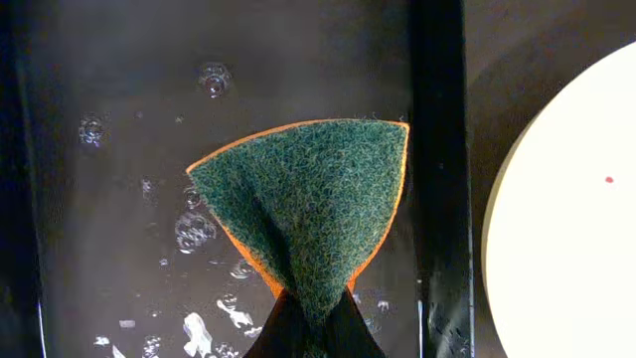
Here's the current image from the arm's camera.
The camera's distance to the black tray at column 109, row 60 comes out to 148 mm.
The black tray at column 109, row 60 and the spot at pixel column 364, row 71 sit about 118 mm from each other.
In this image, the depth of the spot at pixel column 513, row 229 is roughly 144 mm.
